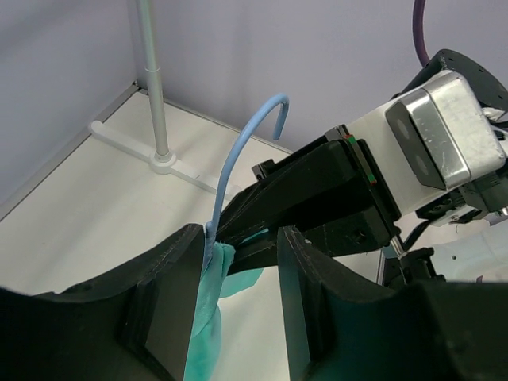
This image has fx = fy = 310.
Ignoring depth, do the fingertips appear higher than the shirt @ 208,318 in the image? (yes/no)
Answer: yes
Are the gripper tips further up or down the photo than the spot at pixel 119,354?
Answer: up
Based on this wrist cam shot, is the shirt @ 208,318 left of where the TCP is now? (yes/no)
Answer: yes
